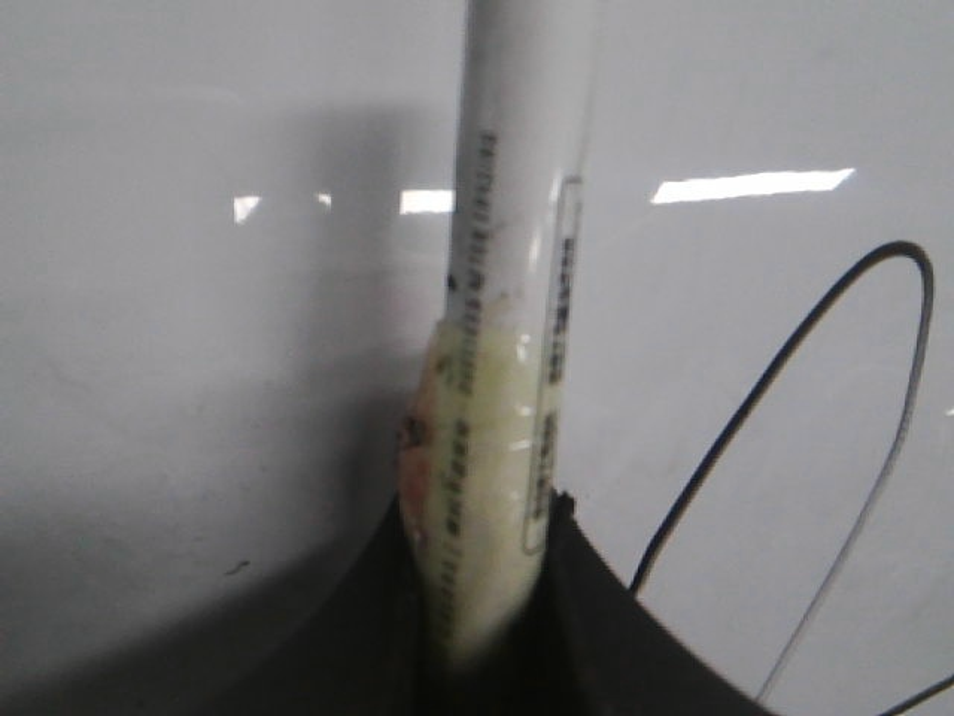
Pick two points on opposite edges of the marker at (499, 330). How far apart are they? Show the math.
Real size ≈ 1.4 cm
Edges: (439, 324), (567, 337)
Apparent size = √((567 − 439)² + (337 − 324)²) = 129 px
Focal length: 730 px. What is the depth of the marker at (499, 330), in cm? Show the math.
Depth = focal length × real size ÷ apparent size = 730 × 1.4 ÷ 129 = 7.9 cm
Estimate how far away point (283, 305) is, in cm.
10.8
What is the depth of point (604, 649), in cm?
7.1
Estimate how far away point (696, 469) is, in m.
0.146
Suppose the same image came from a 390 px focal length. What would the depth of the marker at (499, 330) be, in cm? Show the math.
Depth = focal length × real size ÷ apparent size = 390 × 1.4 ÷ 129 = 4.2 cm
